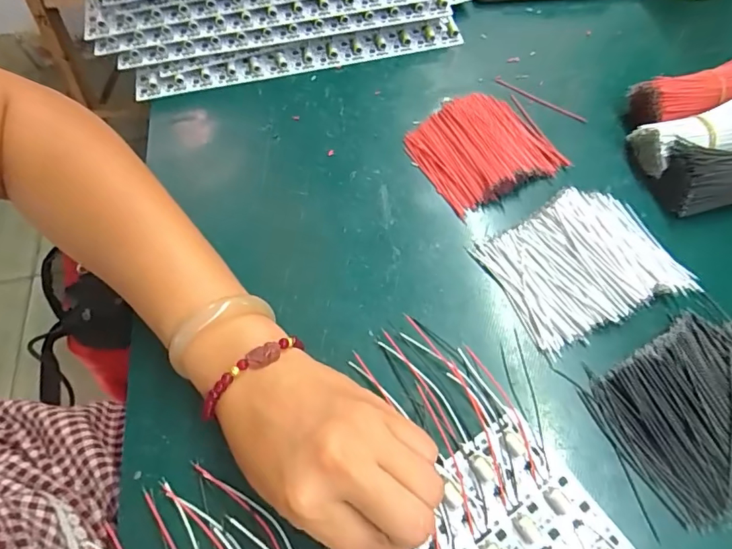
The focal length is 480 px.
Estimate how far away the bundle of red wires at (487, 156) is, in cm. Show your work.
Edges: (444, 103), (513, 190)
Actual size: about 8.4 cm
Size in the image = sqrt((513 - 444)^2 + (190 - 103)^2) = 111 px
Depth = focal length * actual size / size in the image = 480 * 8.4 / 111 = 36.3 cm
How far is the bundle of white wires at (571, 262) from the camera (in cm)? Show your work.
Edges: (516, 315), (651, 232)
Actual size: about 10.3 cm
Size in the image = sqrt((651 - 516)^2 + (315 - 232)^2) = 158 px
Depth = focal length * actual size / size in the image = 480 * 10.3 / 158 = 31.3 cm
